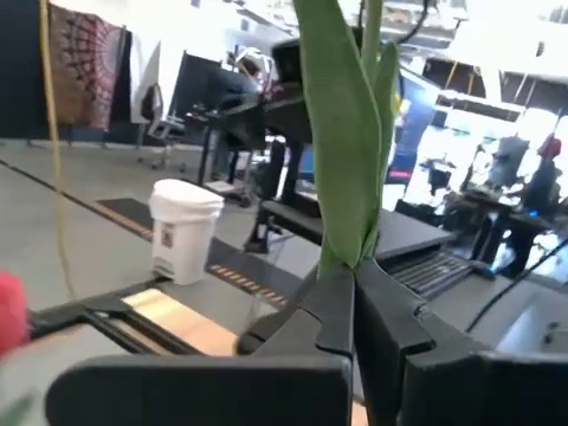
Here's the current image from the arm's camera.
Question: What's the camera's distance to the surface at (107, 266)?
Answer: about 259 centimetres

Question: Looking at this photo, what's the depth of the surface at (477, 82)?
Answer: about 453 centimetres

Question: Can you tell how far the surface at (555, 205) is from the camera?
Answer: about 314 centimetres

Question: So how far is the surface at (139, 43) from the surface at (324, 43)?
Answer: about 590 centimetres

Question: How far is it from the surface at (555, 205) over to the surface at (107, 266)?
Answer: about 358 centimetres

